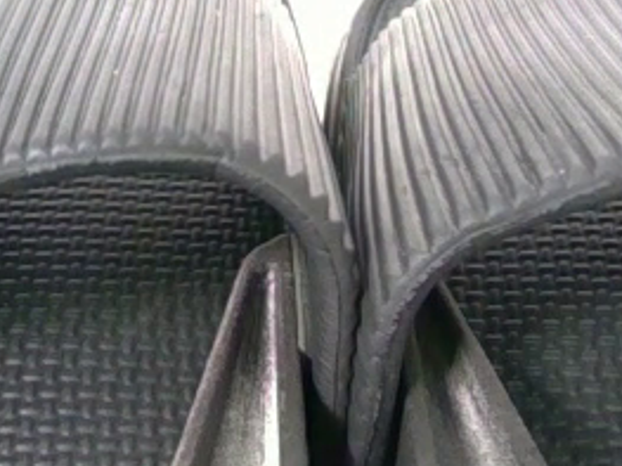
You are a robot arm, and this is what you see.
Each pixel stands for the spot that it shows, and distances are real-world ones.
Q1. For the log: distance between point (195,351) and point (147,419)?
A1. roughly 12 mm

Q2. Distance of point (195,351) from the lens?
A2. roughly 108 mm

Q3. Point (39,237) is how far from the camera?
A3. roughly 113 mm

Q4. From point (145,365), how far is point (180,391)?
A4. roughly 7 mm

Q5. Does point (180,391) fall at a range of less than 200 mm from the camera? (yes/no)
A5. yes

Q6. Can you tell how far point (145,365) is from the camera?
A6. roughly 106 mm

